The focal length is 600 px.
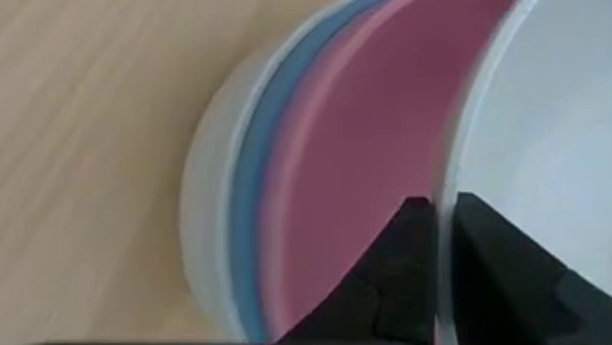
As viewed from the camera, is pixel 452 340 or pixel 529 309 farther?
pixel 452 340

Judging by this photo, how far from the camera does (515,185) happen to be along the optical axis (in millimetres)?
130

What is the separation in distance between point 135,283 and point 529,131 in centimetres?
15.0

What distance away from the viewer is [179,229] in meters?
0.23

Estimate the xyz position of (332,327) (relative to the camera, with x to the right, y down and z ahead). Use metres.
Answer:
(0.003, 0.016, 0.062)

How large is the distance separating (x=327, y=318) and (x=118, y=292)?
16.7 cm

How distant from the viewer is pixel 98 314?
0.21m

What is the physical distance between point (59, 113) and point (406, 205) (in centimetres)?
13.9

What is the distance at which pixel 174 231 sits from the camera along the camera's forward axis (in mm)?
228

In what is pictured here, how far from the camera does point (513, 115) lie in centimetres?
12.3

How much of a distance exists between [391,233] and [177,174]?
0.15 metres

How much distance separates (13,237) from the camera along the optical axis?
7.67 inches

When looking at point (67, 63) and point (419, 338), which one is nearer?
point (419, 338)

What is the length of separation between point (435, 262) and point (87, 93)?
159 mm

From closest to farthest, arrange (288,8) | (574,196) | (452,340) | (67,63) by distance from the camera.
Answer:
(452,340) < (574,196) < (67,63) < (288,8)

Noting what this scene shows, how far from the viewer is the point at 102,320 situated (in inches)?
8.42

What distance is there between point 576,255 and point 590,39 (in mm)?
51

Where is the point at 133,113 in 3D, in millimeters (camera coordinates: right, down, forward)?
(-59, -21, 215)

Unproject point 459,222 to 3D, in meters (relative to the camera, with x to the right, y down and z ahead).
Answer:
(0.024, 0.008, 0.090)

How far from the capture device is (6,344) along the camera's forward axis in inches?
7.73

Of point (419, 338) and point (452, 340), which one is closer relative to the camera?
point (419, 338)

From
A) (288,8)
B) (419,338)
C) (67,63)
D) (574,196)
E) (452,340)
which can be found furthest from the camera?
(288,8)

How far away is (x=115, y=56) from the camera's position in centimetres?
20.9
